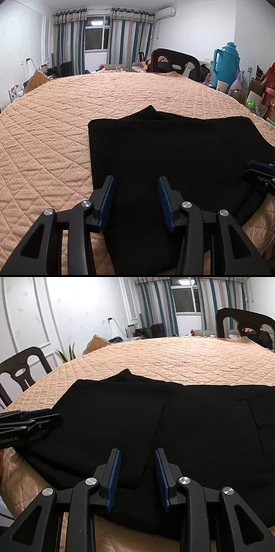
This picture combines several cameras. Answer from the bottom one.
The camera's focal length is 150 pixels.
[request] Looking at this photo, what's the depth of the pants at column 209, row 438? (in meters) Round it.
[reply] approx. 0.12 meters
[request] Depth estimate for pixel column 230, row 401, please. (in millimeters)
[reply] approx. 151 millimeters
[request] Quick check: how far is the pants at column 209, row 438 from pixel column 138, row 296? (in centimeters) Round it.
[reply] approx. 467 centimeters
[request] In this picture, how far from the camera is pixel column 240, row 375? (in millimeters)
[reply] approx. 235 millimeters
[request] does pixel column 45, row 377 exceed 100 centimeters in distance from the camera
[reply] no
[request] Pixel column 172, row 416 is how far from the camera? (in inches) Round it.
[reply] approx. 6 inches
